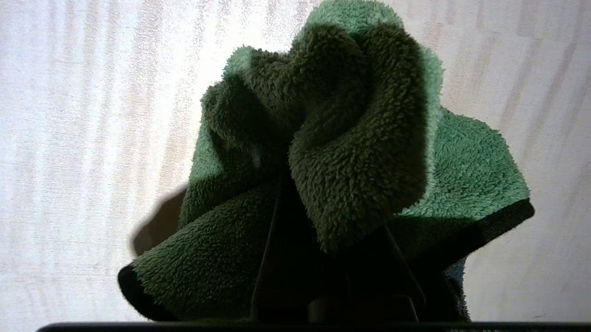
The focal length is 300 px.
> For this image, determine the depth of the point at (503, 250). Give it in millimetres. Just the number.
157
> Checking: how far is the point at (21, 81) from my camera right now (millimetres)? Just the number.
114
> Estimate the distance from the camera to the point at (27, 213). Give it in millimetres. Just the number.
127
> How far is the point at (99, 61) from where the picture was taken (millimetres)? Just the number.
114
> Camera distance of the point at (129, 230) (millimetres)? Just the number.
134
